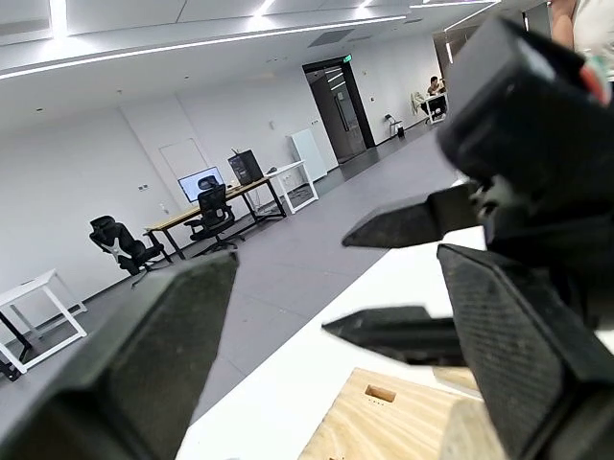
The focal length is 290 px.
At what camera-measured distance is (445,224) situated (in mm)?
144

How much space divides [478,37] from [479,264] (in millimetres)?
74

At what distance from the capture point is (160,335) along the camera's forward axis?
0.062 metres

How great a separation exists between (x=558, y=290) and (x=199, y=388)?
12.2cm

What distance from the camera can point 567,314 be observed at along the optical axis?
5.5cm

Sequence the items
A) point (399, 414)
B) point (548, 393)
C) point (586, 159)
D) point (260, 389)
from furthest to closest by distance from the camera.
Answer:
point (260, 389) → point (399, 414) → point (586, 159) → point (548, 393)

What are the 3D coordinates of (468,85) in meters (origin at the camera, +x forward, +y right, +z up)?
(0.085, 0.044, 0.047)

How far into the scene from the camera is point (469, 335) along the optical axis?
0.079m

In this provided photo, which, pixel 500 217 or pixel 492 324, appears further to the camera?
pixel 500 217

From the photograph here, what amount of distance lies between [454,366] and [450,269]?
0.175 feet

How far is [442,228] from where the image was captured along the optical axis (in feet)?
0.475

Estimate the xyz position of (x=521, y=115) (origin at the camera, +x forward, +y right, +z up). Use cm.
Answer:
(7.4, 5.2, 3.3)

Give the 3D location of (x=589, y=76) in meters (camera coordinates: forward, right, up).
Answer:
(0.084, 0.081, 0.050)

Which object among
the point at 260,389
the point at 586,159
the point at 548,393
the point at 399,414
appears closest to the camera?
the point at 548,393

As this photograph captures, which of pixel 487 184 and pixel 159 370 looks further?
pixel 487 184

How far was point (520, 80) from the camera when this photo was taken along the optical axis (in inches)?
2.78

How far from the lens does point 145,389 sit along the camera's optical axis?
0.057m

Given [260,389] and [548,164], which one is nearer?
[548,164]

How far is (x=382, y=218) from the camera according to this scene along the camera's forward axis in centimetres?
14.9

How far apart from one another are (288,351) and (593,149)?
442 millimetres

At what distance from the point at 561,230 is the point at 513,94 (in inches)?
1.93

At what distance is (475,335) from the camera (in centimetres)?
7.6
